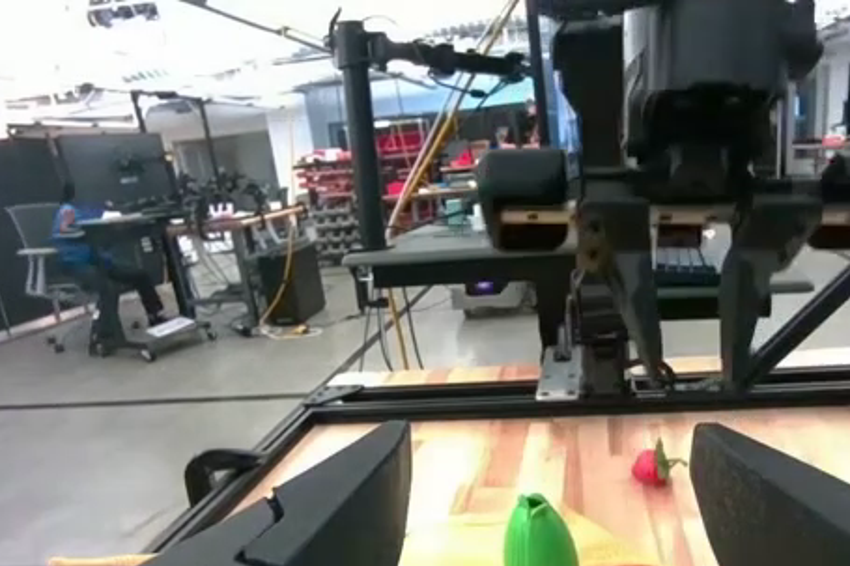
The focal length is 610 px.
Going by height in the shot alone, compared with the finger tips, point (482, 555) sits lower.
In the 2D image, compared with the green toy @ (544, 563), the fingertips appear higher.
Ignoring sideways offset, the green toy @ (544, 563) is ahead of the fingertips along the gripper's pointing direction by 21.6 centimetres.
